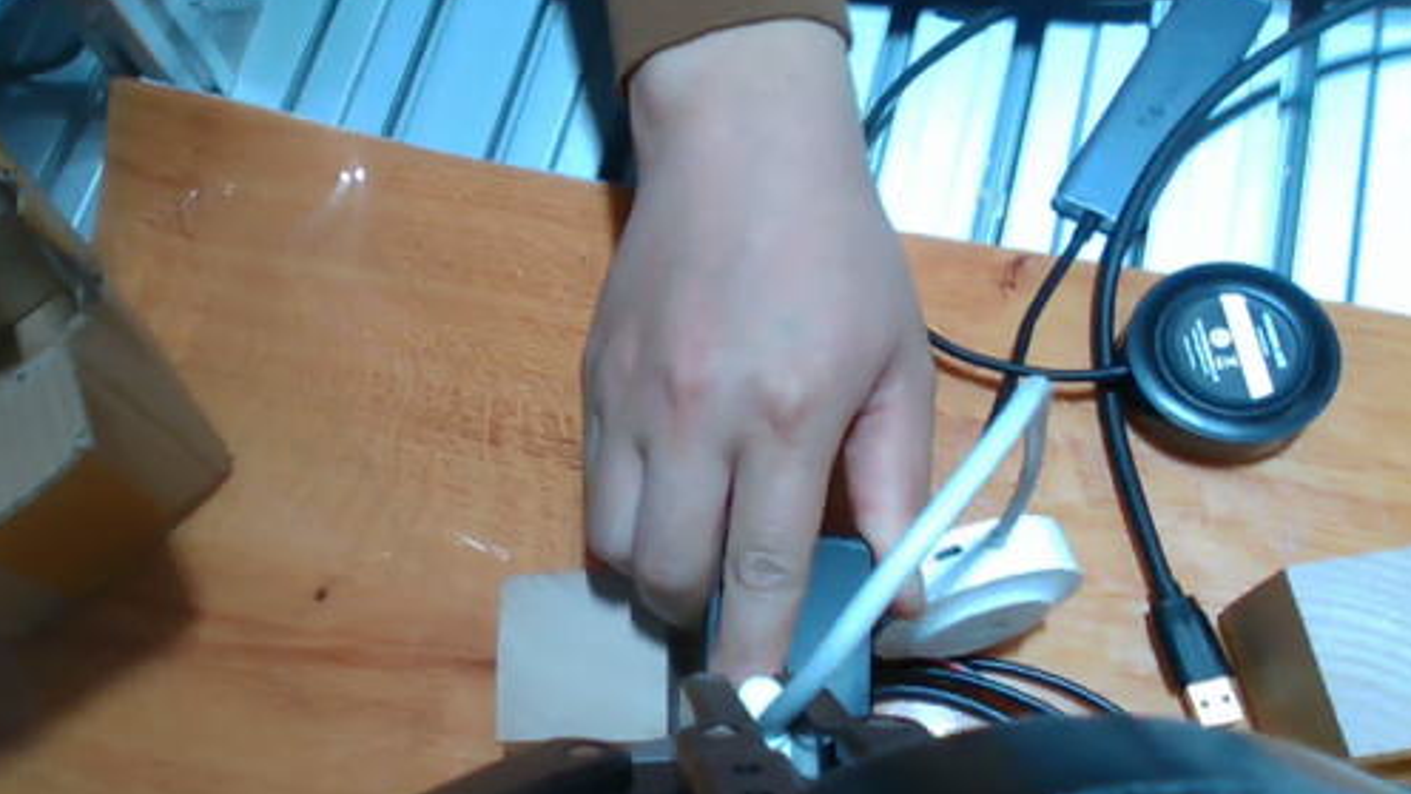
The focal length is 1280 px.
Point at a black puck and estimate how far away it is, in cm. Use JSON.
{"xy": [1230, 334], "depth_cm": 39.1}
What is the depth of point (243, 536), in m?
0.447
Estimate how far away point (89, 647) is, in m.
0.441
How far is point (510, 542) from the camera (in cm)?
42.9
